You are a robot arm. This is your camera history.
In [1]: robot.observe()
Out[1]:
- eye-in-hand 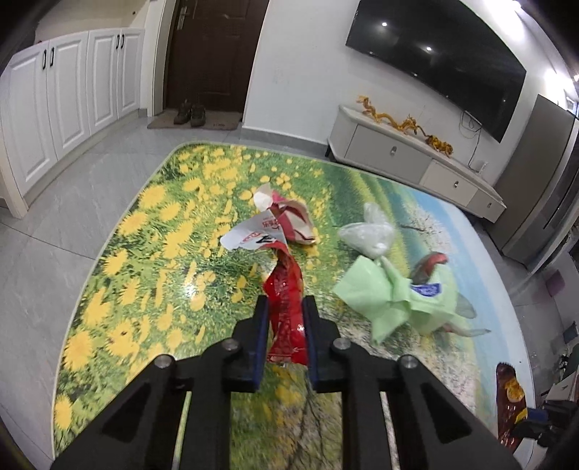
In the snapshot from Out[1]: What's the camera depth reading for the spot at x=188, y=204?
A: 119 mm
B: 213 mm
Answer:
B: 213 mm
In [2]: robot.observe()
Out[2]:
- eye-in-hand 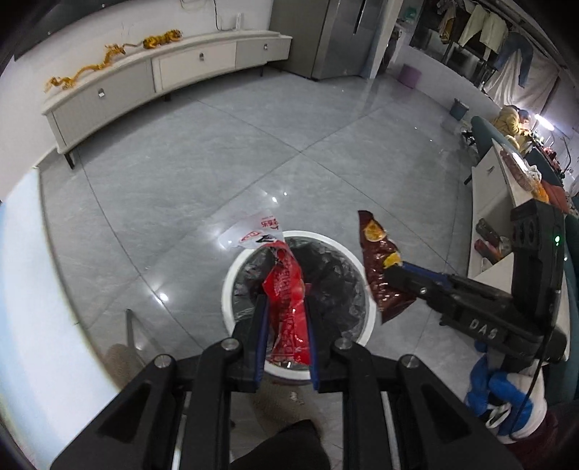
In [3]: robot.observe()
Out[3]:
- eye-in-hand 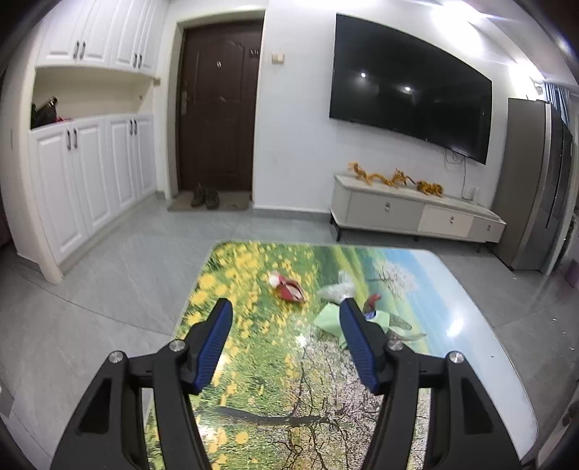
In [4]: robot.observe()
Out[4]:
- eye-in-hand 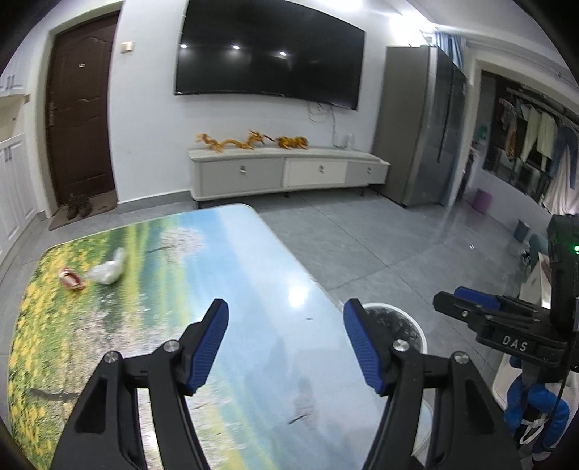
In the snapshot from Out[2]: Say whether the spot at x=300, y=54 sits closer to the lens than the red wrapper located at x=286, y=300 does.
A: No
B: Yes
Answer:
A: No
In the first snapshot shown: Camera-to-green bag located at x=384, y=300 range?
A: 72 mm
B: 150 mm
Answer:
B: 150 mm
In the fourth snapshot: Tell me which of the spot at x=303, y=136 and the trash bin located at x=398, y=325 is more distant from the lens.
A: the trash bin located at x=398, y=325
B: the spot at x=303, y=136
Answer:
B: the spot at x=303, y=136
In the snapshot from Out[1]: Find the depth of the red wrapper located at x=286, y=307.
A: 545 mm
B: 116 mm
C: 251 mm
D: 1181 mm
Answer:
B: 116 mm
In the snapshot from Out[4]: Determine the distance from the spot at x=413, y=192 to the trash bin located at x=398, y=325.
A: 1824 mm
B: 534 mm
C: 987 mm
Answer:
A: 1824 mm
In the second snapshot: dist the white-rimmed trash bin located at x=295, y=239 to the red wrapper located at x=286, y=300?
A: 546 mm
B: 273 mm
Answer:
B: 273 mm
